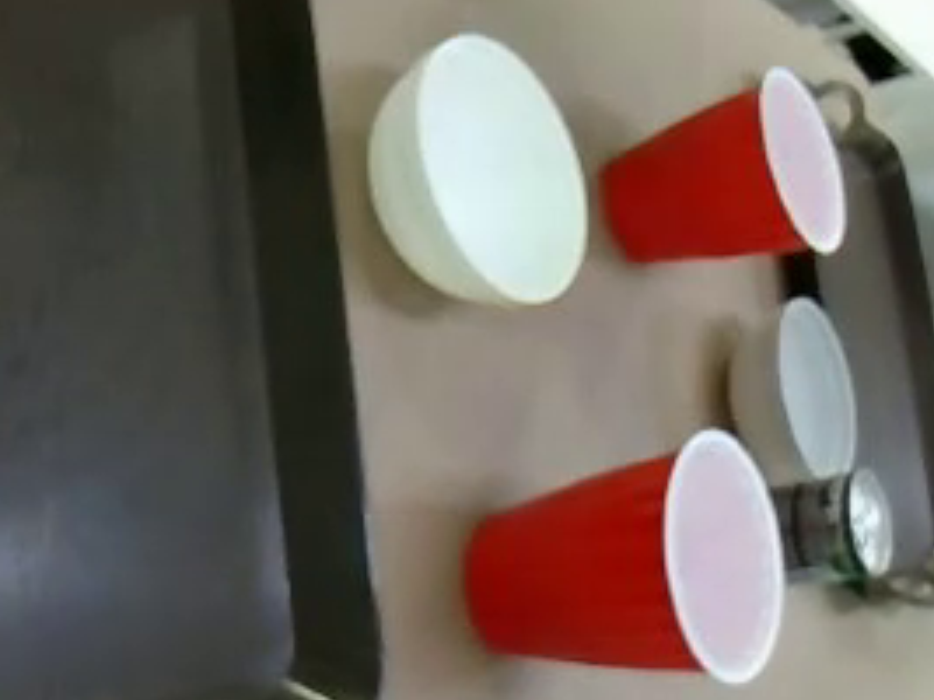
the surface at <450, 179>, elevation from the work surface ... 4.6 centimetres
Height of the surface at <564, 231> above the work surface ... 4.7 centimetres
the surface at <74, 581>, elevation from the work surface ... 0.0 centimetres
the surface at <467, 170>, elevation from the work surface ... 4.5 centimetres
